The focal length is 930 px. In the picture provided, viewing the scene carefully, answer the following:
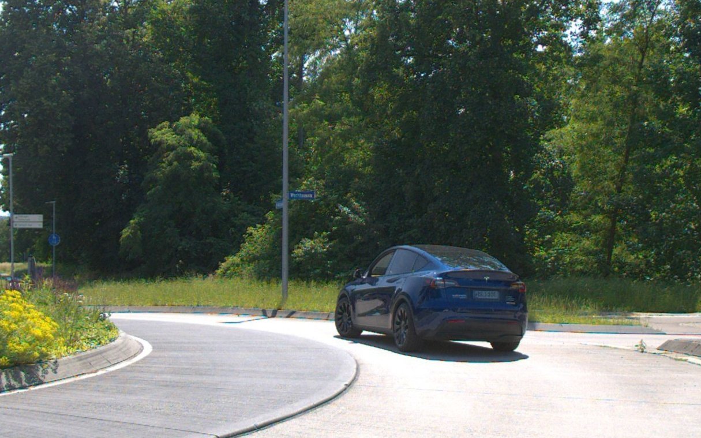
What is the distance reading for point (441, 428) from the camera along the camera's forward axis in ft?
26.1

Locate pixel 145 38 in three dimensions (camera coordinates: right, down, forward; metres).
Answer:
(-13.22, -11.05, 60.21)

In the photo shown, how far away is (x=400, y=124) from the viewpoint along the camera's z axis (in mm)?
35464

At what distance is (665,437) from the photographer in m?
7.91

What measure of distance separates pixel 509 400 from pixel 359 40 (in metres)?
29.9

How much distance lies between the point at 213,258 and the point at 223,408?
39.7 meters

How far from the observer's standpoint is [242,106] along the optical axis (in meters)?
55.9

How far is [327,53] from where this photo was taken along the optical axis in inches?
1810

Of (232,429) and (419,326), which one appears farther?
(419,326)

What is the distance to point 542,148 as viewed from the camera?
3318 cm

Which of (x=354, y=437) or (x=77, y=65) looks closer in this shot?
(x=354, y=437)

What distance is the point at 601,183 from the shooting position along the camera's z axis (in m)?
38.1

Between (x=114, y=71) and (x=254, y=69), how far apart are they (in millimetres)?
9261

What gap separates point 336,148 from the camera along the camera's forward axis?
1978 inches

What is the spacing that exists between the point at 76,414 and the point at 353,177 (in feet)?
105

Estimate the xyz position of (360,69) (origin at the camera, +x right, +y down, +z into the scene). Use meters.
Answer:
(0.39, -5.41, 35.57)

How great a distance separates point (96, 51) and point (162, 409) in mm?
46699

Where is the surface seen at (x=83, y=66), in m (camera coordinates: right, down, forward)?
(-15.11, -8.24, 52.85)

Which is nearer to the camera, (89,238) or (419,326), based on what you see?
(419,326)

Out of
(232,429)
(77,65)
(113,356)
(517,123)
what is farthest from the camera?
(77,65)

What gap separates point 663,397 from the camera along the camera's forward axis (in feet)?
33.0

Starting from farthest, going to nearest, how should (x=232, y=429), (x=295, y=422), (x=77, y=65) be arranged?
1. (x=77, y=65)
2. (x=295, y=422)
3. (x=232, y=429)

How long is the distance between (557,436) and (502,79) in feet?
88.3
